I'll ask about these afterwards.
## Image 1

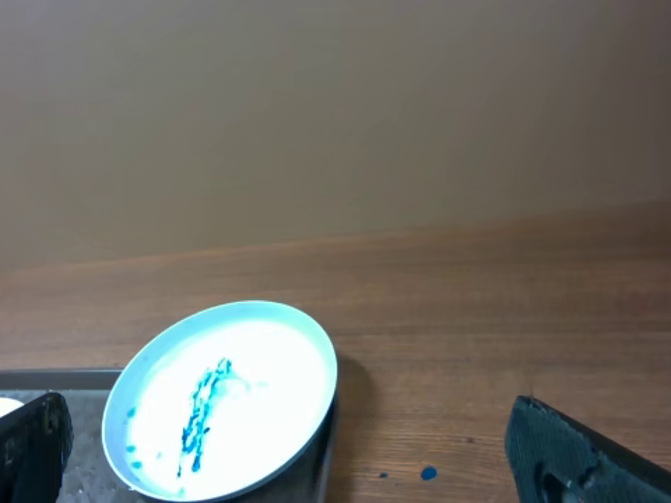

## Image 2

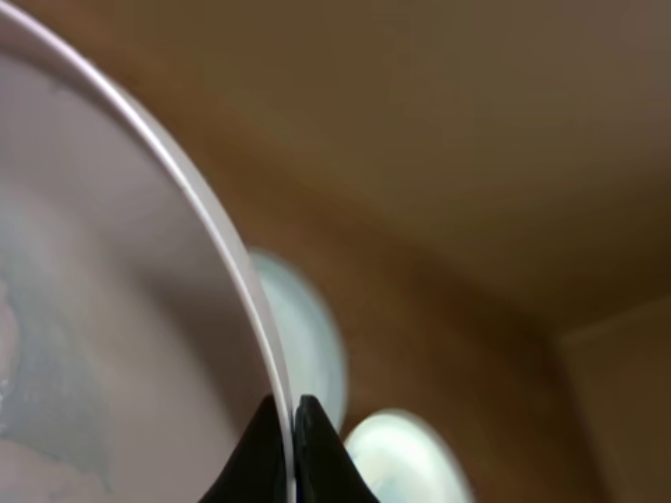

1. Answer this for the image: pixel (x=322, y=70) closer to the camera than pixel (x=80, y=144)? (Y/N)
N
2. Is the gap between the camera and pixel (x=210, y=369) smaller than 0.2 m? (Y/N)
Y
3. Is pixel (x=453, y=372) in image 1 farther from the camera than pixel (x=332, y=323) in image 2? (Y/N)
N
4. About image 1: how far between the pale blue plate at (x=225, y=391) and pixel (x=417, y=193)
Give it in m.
0.364
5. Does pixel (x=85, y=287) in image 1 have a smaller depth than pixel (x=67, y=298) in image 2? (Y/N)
N
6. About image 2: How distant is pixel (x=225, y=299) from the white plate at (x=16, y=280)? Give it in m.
0.057
